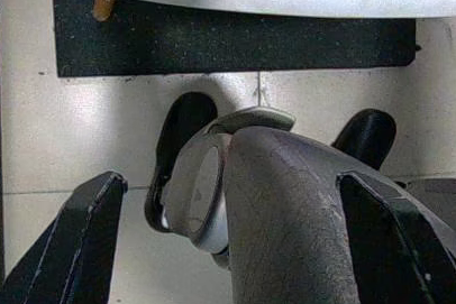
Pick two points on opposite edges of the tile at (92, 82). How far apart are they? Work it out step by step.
True size ~ 34.2 cm
Endpoints: (0, 85), (256, 79)
Size in pixels = sqrt((256 - 0)**2 + (85 - 79)**2) = 256 px
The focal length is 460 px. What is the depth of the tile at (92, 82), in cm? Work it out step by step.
Depth = focal length * true size / size in pixels = 460 * 34.2 / 256 = 61.5 cm
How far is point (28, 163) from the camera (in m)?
0.62
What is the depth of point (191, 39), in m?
0.61
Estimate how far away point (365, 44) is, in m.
0.63
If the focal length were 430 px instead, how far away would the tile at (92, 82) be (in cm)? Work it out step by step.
Depth = focal length * true size / size in pixels = 430 * 34.2 / 256 = 57.4 cm
